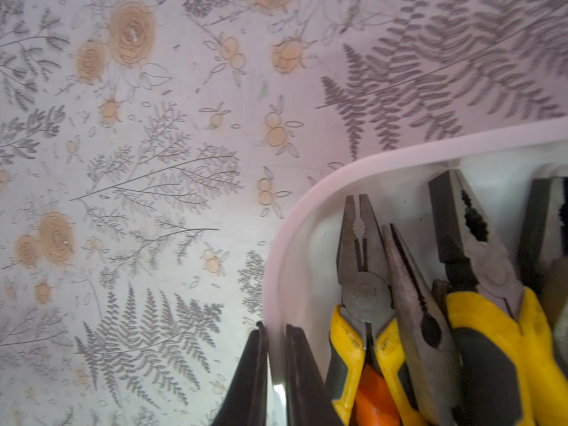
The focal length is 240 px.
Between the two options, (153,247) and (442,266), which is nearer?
(442,266)

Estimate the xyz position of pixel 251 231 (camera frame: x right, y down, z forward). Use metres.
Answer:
(-0.022, 0.012, 0.161)

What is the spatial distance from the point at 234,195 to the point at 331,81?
0.287ft

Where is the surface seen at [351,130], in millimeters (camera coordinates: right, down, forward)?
(38, -44, 138)

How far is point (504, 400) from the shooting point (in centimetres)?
8.4

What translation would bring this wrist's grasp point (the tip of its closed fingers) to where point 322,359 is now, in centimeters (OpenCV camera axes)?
(2.4, 2.5, 3.6)

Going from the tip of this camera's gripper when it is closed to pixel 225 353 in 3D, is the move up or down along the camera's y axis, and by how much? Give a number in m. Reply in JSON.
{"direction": "down", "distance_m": 0.049}

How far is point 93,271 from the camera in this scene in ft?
0.65

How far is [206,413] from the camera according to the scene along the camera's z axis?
19.1 centimetres

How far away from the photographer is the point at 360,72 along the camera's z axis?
133 mm

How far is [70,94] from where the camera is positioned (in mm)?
185

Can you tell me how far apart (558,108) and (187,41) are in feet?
0.67

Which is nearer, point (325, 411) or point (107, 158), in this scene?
point (325, 411)

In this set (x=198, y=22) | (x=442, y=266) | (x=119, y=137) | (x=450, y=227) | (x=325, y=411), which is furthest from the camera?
(x=119, y=137)

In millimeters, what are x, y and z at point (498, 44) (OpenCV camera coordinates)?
(102, -75, 118)

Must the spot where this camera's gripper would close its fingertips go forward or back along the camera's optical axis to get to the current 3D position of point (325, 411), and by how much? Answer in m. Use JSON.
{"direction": "back", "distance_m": 0.035}

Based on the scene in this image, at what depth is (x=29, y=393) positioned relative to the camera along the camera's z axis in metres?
0.23

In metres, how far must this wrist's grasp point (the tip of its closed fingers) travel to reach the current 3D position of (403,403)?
0.06

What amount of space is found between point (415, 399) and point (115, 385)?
0.789 feet

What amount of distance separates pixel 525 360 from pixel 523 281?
4.0cm

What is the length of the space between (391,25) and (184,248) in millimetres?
182

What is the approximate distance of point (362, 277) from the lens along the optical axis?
0.11 metres

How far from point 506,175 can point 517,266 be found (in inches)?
1.61

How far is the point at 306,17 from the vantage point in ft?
0.45

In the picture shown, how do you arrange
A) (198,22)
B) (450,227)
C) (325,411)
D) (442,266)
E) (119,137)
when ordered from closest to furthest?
(325,411) < (450,227) < (442,266) < (198,22) < (119,137)

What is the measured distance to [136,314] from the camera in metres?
0.19

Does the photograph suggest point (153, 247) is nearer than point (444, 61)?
No
